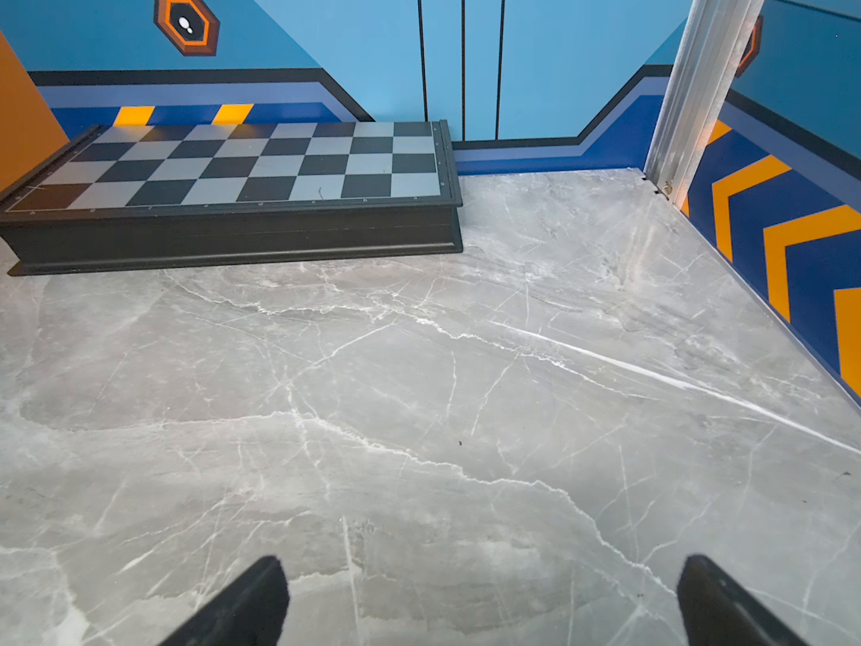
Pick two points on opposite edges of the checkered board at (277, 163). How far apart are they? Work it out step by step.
Real span: about 30.0 cm
Edges: (42, 172), (443, 157)
Span in the image = sqrt((443 - 42)^2 + (172 - 157)^2) = 401 px
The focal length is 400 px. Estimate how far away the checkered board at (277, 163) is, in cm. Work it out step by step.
Distance = focal length * real span / span in the image = 400 * 30.0 / 401 = 29.9 cm
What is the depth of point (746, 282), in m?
0.381
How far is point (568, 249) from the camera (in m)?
0.321
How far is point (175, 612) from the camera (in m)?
0.153
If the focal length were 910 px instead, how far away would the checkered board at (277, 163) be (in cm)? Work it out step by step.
Distance = focal length * real span / span in the image = 910 * 30.0 / 401 = 68.1 cm
